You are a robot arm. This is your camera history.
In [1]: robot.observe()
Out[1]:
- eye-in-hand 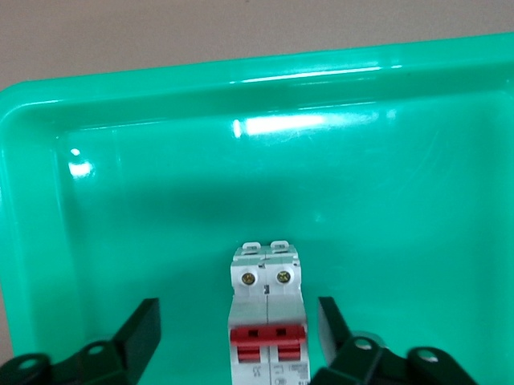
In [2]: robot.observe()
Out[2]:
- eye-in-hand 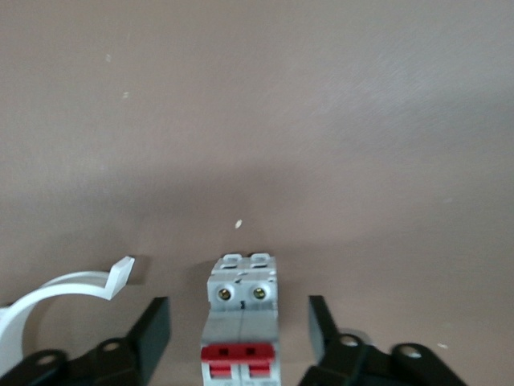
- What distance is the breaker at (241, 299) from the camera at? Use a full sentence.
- The breaker at (241, 299) has a depth from the camera of 6.3 inches.
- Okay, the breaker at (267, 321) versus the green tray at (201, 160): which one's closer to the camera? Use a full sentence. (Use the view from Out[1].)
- The nearer to the camera, of the breaker at (267, 321) and the green tray at (201, 160), is the breaker.
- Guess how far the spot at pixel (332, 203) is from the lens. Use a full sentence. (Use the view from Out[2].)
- The photo places the spot at pixel (332, 203) at a depth of 7.7 inches.
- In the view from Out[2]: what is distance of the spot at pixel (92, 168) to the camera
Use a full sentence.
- From the look of it, the spot at pixel (92, 168) is 7.7 inches from the camera.
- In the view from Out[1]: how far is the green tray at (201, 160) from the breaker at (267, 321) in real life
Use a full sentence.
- Measured in 3D, the distance from the breaker at (267, 321) to the green tray at (201, 160) is 4.0 inches.
